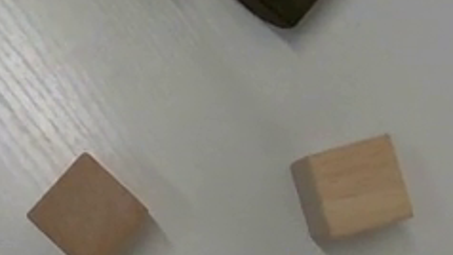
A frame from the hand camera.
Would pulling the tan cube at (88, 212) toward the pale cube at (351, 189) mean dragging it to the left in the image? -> no
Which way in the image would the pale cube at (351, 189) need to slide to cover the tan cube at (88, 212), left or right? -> left
